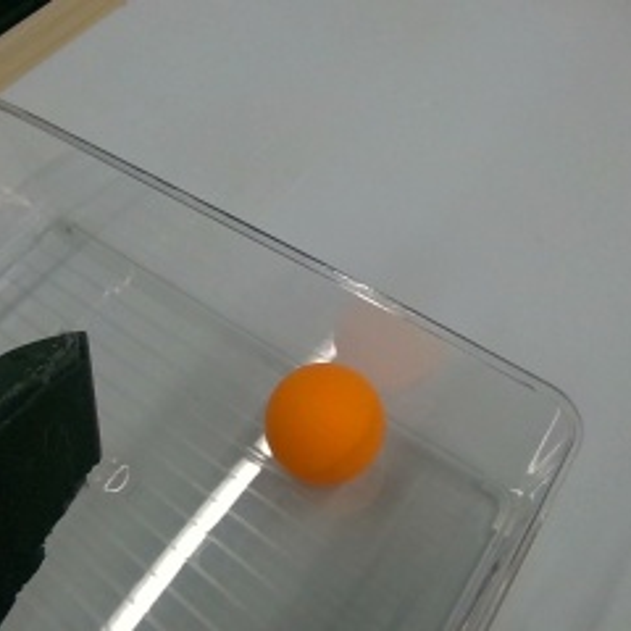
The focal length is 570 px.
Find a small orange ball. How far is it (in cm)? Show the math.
Position in the image: (324, 414)
Edges: (283, 465), (367, 381)
Span in pixels = √((367 - 283)² + (465 - 381)²) = 119 px
True span ≈ 3.9 cm
Depth = focal length × true span / span in pixels = 570 × 3.9 / 119 = 18.7 cm
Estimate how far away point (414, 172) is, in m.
0.290
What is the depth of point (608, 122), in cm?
29.3
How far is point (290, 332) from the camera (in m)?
0.248
